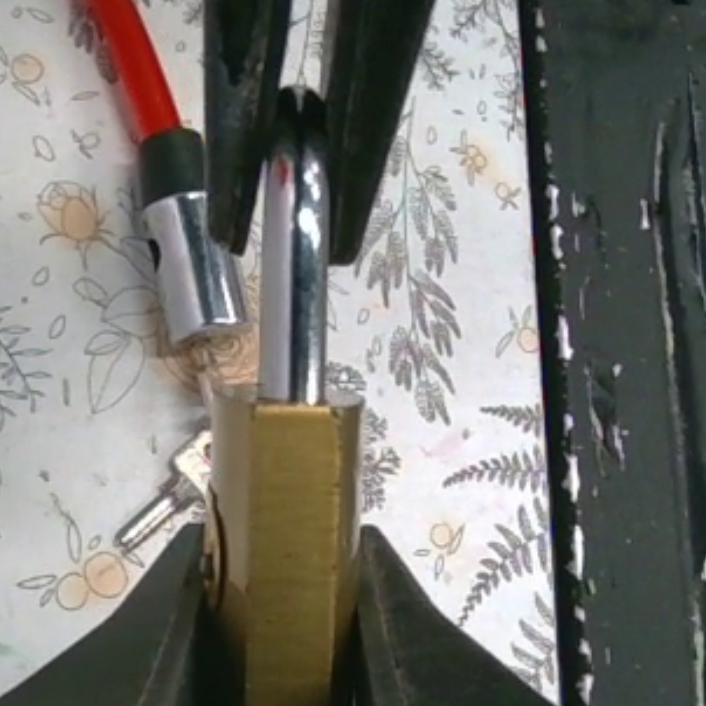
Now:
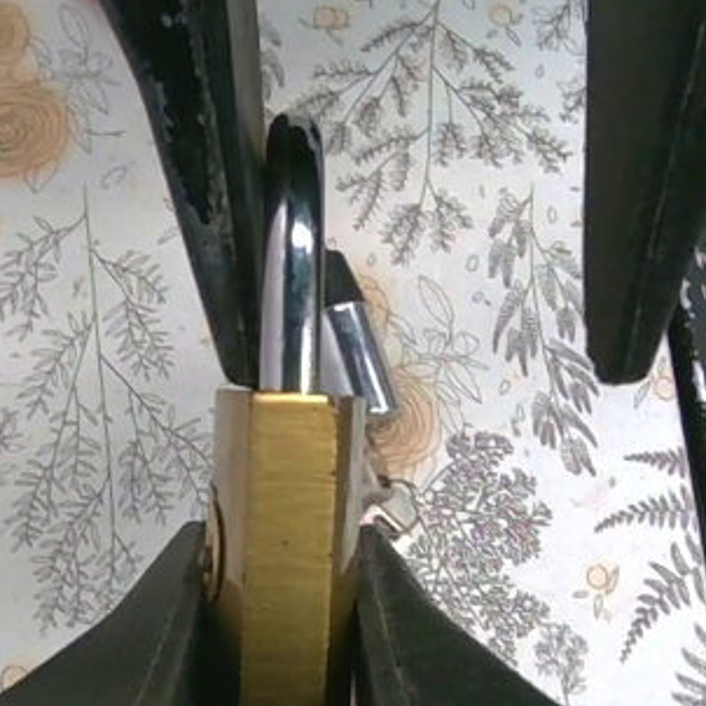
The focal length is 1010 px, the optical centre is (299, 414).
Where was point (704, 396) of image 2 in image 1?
[567, 353]
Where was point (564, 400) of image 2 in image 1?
[424, 339]
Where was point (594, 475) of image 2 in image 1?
[448, 424]
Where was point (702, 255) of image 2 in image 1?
[578, 205]
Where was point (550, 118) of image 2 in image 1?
[440, 30]
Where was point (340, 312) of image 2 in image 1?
[188, 203]
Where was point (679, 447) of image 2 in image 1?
[536, 404]
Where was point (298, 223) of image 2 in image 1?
moved
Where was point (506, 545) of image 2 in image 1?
hidden
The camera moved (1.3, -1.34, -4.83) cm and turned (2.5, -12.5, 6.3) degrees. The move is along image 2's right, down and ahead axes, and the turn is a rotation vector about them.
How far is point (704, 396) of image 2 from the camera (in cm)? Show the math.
In image 1: (567, 353)
Lens distortion: small
Corrected for the turn = (567, 353) rotated by (-2.5, 12.5, -6.3) degrees = (813, 350)
Parallax in x = 813 - 704 = 109 px
Pixels from centre = 813 - 299 = 514 px
Depth = (focal length * move right - pixels from centre * move ahead) / parallax = (1010 * 1.3 - 514 * (-4.83)) / 109 = (1313 - (-2482.62)) / 109 = 3795.62 / 109 = 34.8 cm
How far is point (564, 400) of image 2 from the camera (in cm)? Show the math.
In image 1: (424, 339)
Lens distortion: small
Corrected for the turn = (424, 339) rotated by (-2.5, 12.5, -6.3) degrees = (649, 354)
Parallax in x = 649 - 564 = 85 px
Pixels from centre = 649 - 299 = 350 px
Depth = (focal length * move right - pixels from centre * move ahead) / parallax = (1010 * 1.3 - 350 * (-4.83)) / 85 = (1313 - (-1690.5)) / 85 = 3003.5 / 85 = 35.3 cm
